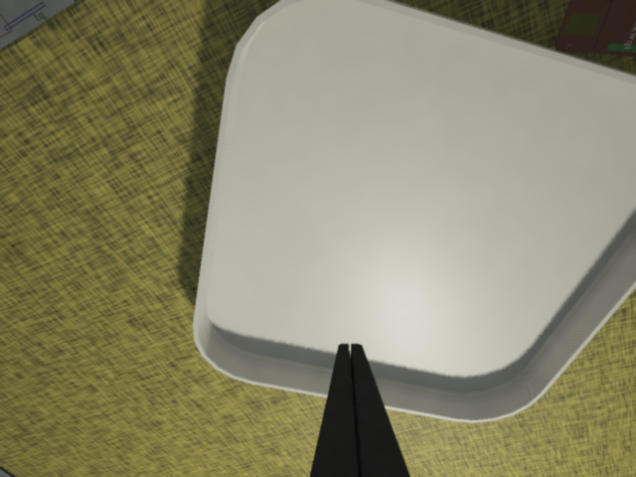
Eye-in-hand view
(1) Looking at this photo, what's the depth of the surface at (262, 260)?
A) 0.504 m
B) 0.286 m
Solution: B) 0.286 m
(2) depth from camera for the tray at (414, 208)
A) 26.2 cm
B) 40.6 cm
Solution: A) 26.2 cm
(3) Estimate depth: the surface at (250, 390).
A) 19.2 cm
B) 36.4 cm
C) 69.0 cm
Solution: B) 36.4 cm
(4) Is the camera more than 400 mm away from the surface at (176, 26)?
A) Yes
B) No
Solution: B) No
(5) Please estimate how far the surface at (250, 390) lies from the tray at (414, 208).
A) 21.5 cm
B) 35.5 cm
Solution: A) 21.5 cm
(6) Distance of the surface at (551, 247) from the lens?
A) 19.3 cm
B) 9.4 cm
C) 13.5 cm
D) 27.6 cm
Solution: D) 27.6 cm
